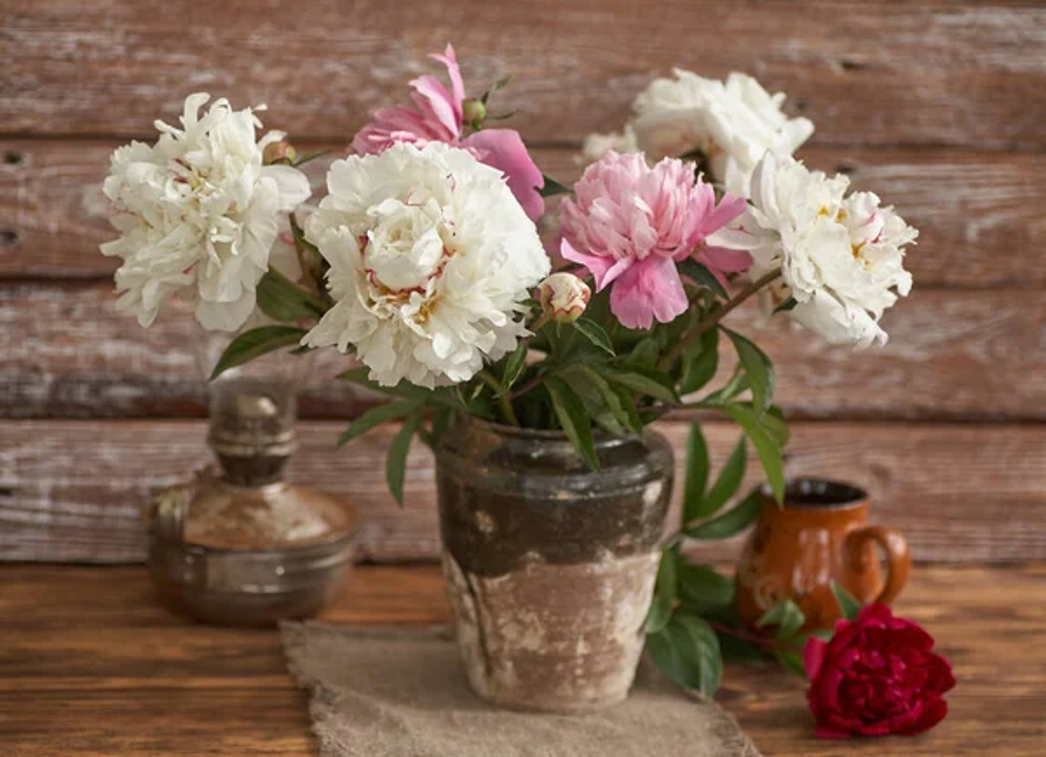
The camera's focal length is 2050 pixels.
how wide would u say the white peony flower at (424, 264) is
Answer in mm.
About 130 mm, judging by the image.
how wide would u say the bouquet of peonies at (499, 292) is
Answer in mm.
About 436 mm, judging by the image.
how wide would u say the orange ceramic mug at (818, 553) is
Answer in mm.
About 114 mm, judging by the image.
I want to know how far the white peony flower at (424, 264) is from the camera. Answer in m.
Somewhere near 1.073 m.
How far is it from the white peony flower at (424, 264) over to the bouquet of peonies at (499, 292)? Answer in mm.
Approximately 47 mm.
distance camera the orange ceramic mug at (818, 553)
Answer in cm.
The camera is 138.7 cm from the orange ceramic mug at (818, 553).
